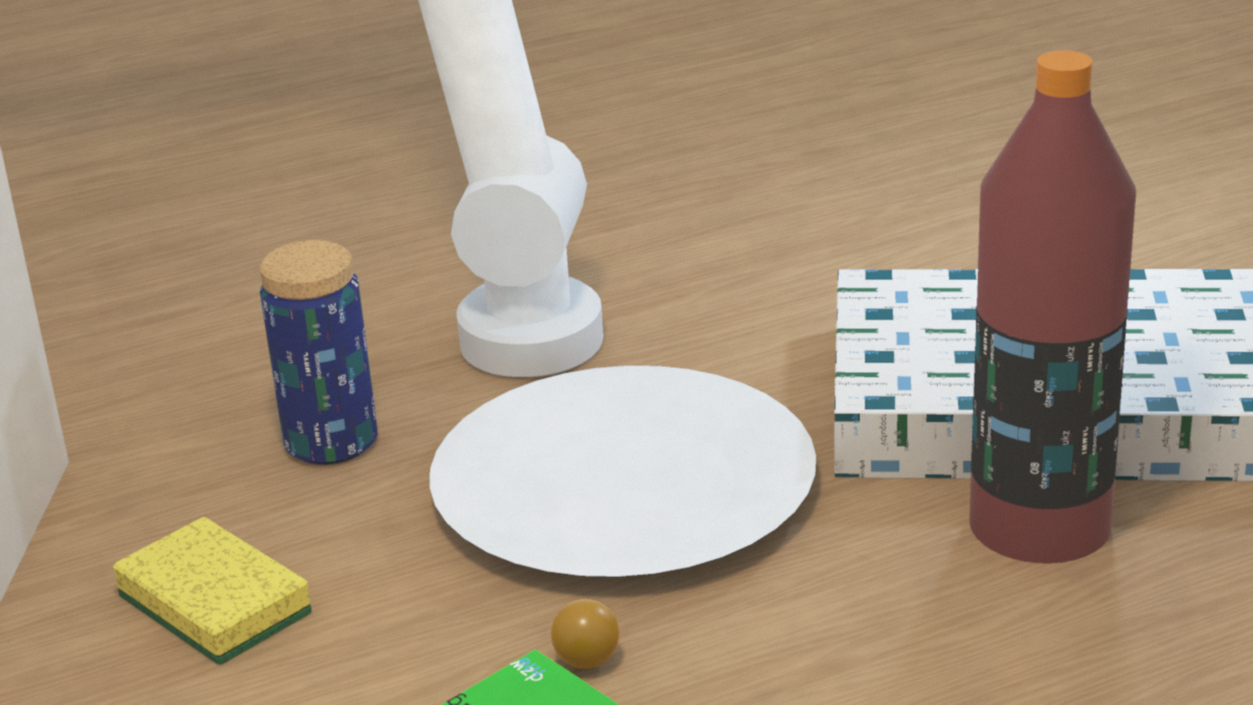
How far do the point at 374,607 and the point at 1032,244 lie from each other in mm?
450

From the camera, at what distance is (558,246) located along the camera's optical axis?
1470 millimetres

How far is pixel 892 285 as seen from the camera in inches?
59.42

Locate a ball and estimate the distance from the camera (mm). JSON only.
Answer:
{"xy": [584, 633], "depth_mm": 1205}

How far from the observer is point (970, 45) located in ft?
6.664

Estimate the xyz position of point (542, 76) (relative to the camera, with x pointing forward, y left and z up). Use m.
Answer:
(2.019, 0.080, 0.263)

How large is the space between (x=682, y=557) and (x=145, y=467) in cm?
39.6

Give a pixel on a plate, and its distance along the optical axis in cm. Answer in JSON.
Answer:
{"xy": [622, 471], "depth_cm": 140.3}

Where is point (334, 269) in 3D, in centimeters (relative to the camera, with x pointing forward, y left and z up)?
(137.3, 19.0, 5.4)

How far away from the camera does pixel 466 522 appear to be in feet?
4.385

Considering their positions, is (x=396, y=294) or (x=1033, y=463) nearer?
(x=1033, y=463)

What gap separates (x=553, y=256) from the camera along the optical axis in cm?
147.5

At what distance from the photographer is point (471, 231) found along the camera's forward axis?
58.08 inches

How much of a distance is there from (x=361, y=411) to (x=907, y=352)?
1.213 ft

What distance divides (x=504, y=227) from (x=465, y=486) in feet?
0.647

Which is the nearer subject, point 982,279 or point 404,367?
point 982,279

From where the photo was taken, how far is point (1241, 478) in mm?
1359

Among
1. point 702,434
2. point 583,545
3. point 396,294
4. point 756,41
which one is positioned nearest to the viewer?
point 583,545

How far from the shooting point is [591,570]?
128.1 centimetres
